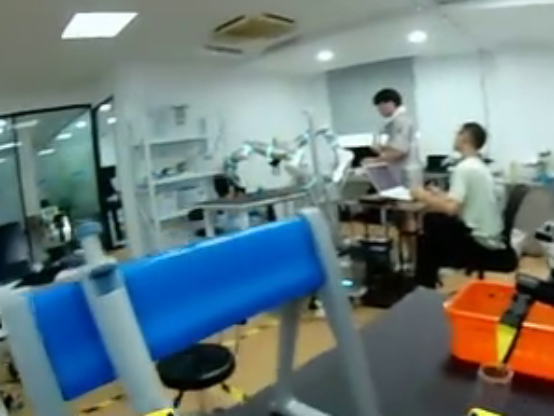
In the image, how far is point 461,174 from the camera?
2269mm

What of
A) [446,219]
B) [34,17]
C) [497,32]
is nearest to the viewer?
[446,219]

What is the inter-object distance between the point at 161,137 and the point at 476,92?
420.3 cm

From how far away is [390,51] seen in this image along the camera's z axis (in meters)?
5.15

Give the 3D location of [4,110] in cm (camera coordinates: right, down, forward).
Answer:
(-380.7, -150.7, 448.2)

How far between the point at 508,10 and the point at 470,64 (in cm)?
176.3

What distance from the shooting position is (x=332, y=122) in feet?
21.70

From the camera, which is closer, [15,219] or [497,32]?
[497,32]

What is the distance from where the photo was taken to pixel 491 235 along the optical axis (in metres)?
2.22

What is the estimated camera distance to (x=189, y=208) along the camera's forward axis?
15.756 ft

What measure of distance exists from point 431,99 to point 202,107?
3.24 m

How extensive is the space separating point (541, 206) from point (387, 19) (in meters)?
2.51

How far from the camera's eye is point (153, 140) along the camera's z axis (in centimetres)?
453.3

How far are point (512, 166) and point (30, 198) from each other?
6.05 meters

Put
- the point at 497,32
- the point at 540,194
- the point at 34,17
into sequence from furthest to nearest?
the point at 497,32, the point at 540,194, the point at 34,17

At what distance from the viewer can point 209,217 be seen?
3.56 metres

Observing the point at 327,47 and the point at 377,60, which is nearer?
the point at 327,47

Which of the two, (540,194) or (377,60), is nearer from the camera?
(540,194)

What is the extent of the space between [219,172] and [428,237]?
338.4 centimetres

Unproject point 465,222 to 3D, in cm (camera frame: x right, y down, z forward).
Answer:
(116.2, 6.7, 226.6)

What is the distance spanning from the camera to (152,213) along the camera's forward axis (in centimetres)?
446.8

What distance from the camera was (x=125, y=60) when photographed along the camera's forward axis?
15.001ft

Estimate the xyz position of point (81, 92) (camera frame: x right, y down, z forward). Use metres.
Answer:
(-2.951, -1.825, 5.297)
